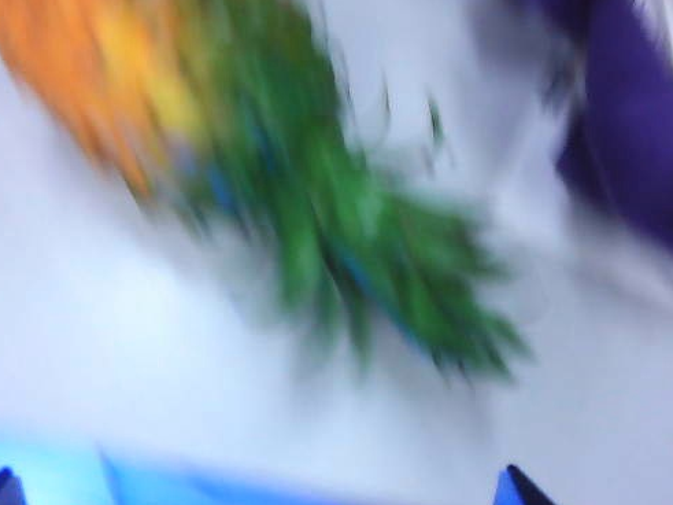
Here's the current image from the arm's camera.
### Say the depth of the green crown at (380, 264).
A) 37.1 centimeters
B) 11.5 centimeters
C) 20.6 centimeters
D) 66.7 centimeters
C

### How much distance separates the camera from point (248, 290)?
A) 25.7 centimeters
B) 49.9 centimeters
A

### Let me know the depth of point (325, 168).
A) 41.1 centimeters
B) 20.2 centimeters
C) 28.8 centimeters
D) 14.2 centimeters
B

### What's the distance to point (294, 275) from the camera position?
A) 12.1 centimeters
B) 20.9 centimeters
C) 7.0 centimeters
B

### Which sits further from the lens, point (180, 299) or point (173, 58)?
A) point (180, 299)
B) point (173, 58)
A

